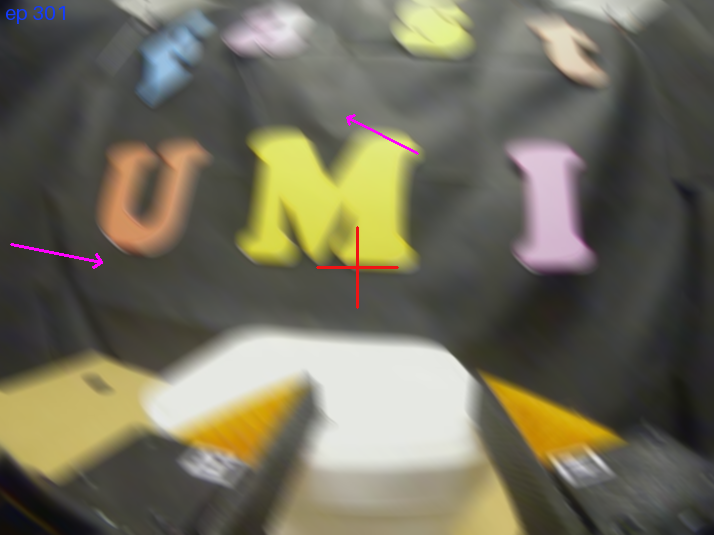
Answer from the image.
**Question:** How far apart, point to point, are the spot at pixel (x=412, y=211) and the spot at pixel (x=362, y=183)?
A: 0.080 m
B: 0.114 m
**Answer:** B

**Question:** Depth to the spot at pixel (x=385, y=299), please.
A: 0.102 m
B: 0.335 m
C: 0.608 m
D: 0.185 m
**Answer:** C

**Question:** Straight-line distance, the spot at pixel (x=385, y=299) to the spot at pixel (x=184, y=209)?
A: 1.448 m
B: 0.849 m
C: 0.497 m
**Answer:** C

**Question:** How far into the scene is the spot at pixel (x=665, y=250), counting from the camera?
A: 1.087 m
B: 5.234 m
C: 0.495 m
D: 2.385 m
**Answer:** C

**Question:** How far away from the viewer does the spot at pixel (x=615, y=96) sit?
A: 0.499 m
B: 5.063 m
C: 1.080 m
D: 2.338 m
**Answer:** A

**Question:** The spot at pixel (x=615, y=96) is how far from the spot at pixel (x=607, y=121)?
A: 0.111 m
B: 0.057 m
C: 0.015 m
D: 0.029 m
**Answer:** A

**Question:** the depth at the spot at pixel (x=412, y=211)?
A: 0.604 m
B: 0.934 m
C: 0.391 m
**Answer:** A

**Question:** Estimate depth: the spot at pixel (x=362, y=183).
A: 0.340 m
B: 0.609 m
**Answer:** B

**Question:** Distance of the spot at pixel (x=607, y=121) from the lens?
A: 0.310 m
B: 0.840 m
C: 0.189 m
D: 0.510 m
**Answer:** D

